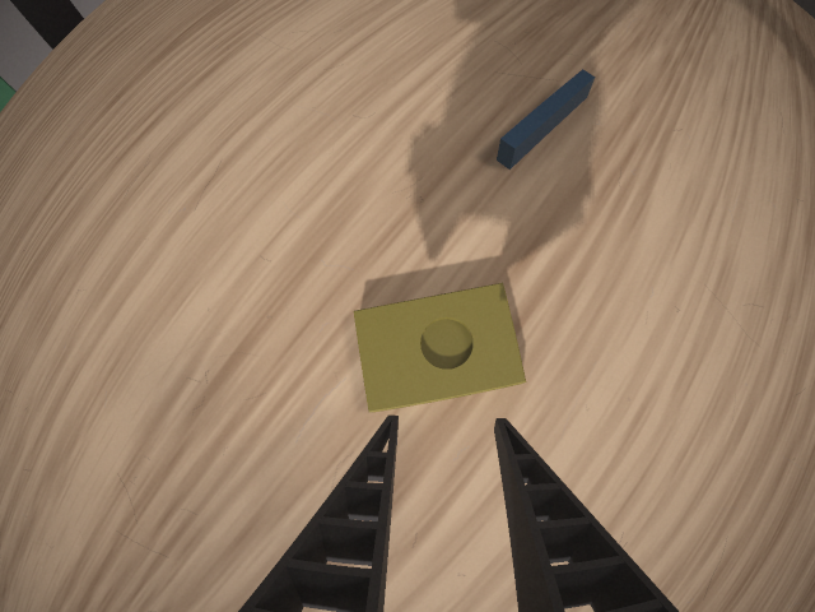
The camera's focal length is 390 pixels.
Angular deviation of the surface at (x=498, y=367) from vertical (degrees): 90 degrees
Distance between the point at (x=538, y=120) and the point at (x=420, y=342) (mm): 120 millimeters
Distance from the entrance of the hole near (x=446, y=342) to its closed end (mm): 4 millimeters
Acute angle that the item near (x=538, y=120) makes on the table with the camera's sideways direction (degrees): 45 degrees
